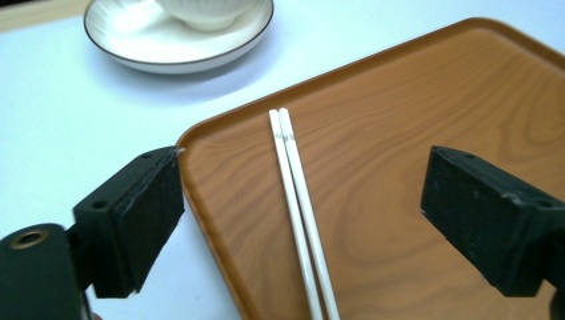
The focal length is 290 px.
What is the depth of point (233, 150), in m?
0.221
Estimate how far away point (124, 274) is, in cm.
6.6
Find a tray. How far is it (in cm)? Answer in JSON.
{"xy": [461, 90], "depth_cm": 26.8}
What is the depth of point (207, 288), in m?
0.170
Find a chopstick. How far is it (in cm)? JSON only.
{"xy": [291, 155], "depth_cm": 21.3}
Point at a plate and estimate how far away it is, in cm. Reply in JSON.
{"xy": [136, 32], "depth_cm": 29.5}
